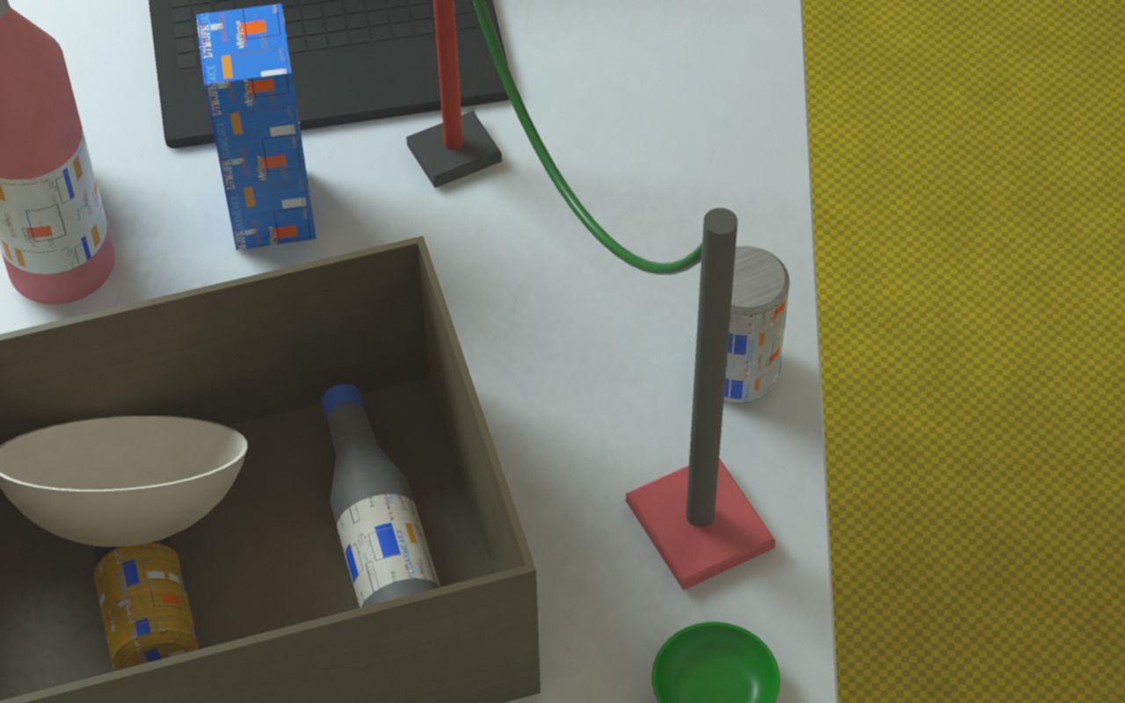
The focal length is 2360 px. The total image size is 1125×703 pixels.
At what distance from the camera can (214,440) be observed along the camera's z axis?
1757 millimetres

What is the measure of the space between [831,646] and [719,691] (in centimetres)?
9.2

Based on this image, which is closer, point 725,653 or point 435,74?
point 725,653

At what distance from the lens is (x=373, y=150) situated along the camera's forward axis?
2013mm

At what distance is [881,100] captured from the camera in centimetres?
295.7

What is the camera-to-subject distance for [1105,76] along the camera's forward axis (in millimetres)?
2978

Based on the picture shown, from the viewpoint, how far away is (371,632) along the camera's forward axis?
5.135ft

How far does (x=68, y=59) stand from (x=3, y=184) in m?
0.310

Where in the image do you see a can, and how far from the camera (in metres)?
[756, 324], 1.766 metres

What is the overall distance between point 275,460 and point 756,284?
39.4 cm

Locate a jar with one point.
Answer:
(143,603)

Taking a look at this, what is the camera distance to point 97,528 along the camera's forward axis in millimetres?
1632

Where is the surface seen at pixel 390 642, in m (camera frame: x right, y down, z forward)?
(-0.115, 0.196, 1.583)

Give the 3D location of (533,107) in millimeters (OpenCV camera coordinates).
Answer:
(-25, -211, 2040)

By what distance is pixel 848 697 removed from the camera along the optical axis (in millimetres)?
2457

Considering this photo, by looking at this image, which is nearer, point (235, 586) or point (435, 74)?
point (235, 586)

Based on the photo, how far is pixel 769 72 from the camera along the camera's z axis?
2.063 m

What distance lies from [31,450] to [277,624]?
22.3 cm
